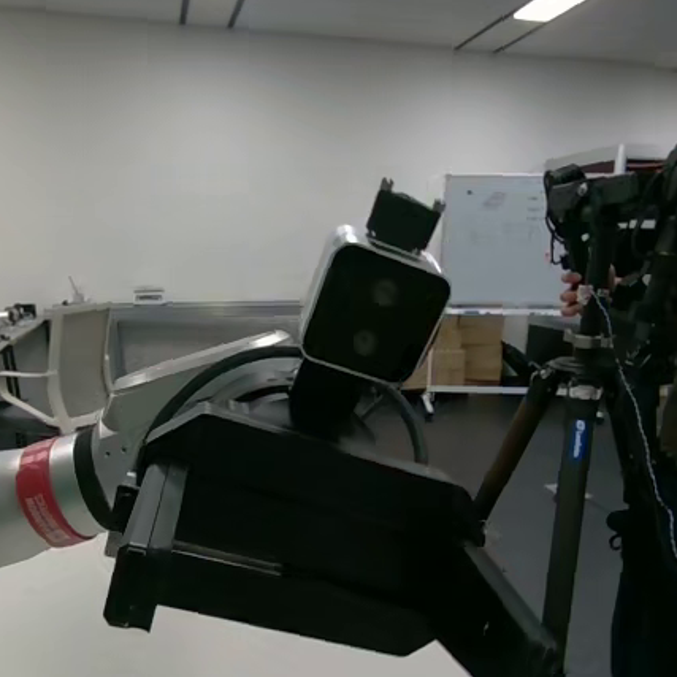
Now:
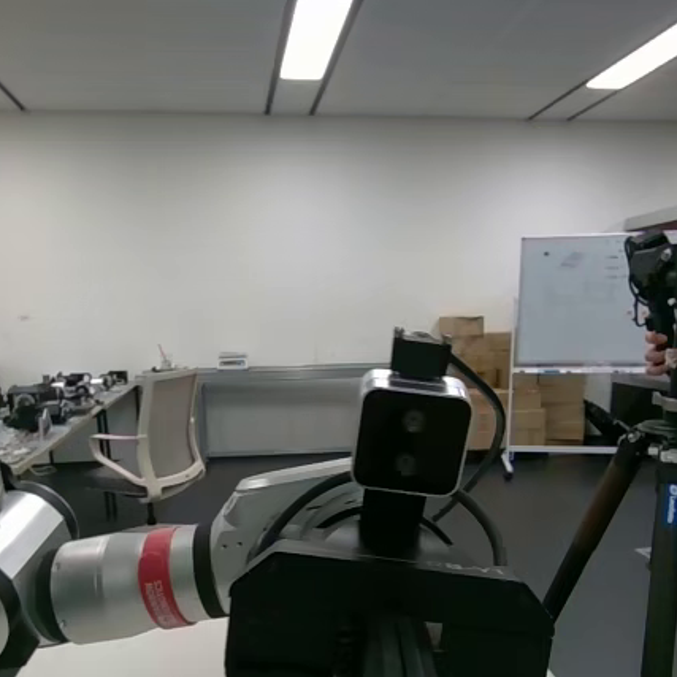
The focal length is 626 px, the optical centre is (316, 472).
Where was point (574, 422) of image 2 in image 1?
[492, 363]
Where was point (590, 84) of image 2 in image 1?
[518, 15]
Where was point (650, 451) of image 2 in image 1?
[560, 390]
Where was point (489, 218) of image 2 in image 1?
[414, 152]
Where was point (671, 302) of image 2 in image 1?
[585, 237]
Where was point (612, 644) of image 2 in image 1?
[521, 575]
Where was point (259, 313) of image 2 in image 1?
[176, 244]
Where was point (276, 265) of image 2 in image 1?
[194, 193]
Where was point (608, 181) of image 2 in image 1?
[531, 120]
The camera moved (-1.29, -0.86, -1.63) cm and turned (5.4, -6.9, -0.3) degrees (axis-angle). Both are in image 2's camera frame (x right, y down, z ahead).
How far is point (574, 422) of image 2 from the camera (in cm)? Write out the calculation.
Same point in image 1: (492, 363)
Lens distortion: small
Corrected for the turn = (492, 363) rotated by (-5.4, 6.9, 0.3) degrees = (574, 421)
Disparity in y = 421 - 422 = -1 px, too small to triangulate
Depth by eye ≈ 476.1 cm
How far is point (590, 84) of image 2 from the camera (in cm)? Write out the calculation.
Same point in image 1: (518, 15)
Lens distortion: too large to triangulate
Depth by eye ≈ 429.5 cm
